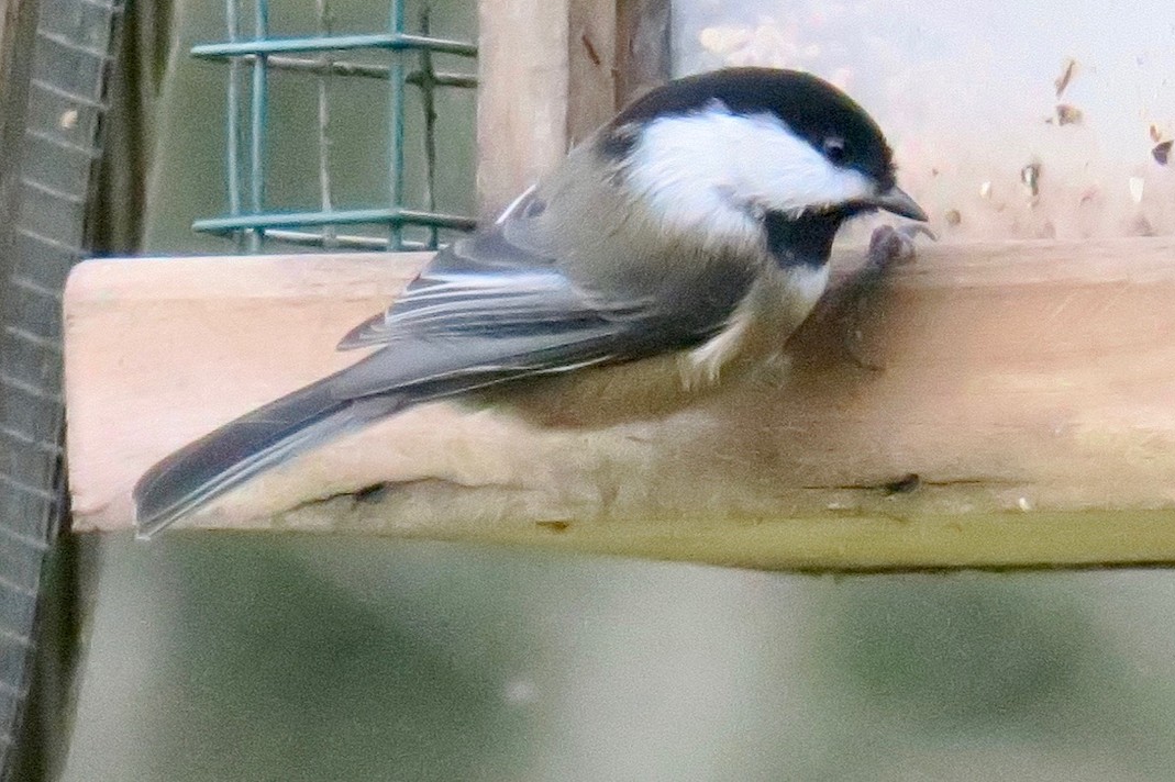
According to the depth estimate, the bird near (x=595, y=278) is 43.0 centimetres from the camera.
